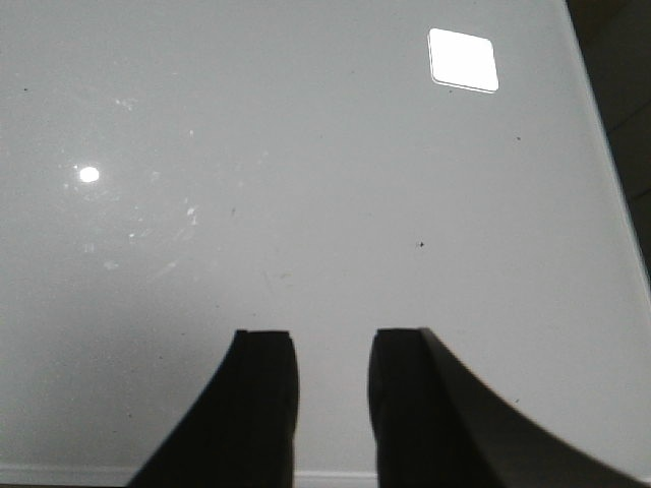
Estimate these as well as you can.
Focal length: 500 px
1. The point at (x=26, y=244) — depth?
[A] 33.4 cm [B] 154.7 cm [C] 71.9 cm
[A]
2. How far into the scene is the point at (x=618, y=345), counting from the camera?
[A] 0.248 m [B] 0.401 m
[B]
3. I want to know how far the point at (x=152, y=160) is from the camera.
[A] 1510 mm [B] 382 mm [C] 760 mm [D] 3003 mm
[B]
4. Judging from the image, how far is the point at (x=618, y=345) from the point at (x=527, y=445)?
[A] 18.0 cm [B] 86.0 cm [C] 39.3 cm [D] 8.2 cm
[C]
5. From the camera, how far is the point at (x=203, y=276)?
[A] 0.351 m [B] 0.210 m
[A]
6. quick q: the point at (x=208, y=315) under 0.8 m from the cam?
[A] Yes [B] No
[A]
